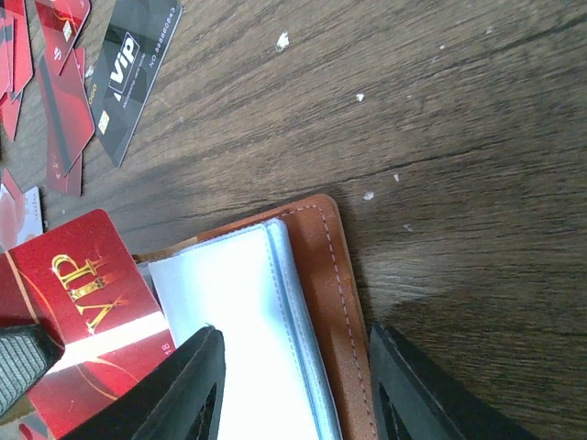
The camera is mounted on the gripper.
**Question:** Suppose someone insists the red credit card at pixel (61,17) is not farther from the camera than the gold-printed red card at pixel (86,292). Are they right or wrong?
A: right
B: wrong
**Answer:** B: wrong

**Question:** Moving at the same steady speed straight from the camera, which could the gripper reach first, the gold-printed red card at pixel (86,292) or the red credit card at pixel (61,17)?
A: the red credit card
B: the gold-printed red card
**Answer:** B: the gold-printed red card

